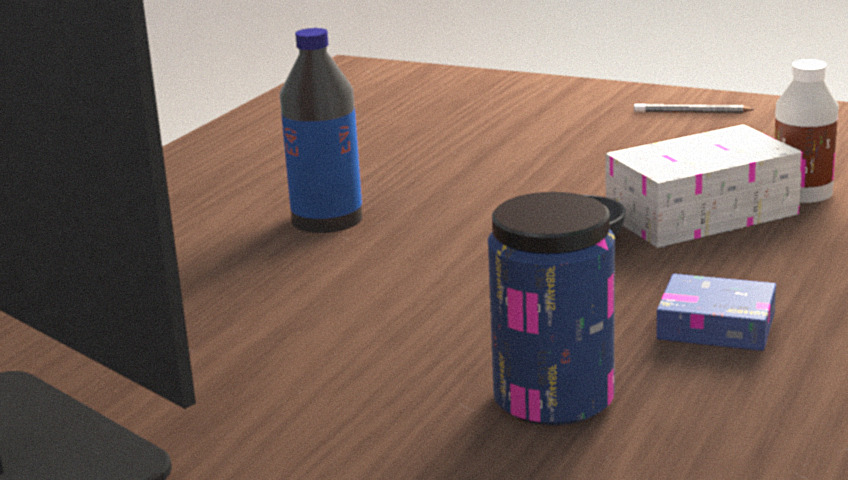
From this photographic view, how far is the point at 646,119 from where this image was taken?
1.60m

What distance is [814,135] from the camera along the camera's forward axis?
132.7cm

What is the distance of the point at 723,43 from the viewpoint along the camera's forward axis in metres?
4.31

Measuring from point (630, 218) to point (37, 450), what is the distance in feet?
1.91

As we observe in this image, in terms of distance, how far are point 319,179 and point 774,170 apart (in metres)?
0.42

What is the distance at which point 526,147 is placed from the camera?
1.54m

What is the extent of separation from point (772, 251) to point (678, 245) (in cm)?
8.2

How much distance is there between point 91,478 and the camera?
37.33 inches

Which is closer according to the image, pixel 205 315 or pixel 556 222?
pixel 556 222

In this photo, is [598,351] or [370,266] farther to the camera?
[370,266]

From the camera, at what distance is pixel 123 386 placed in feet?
3.56

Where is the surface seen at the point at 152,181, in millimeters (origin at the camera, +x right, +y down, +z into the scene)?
(-135, -29, 709)

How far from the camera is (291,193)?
1.35 m

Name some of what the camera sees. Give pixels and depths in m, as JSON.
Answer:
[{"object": "bottle", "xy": [320, 139], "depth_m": 1.309}, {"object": "pencil", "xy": [691, 108], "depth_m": 1.612}]

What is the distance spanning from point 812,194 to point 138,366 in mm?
783

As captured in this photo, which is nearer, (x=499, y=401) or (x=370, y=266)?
(x=499, y=401)

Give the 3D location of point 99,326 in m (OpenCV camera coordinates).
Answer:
(-0.182, 0.049, 0.798)

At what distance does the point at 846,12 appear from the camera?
457.3cm
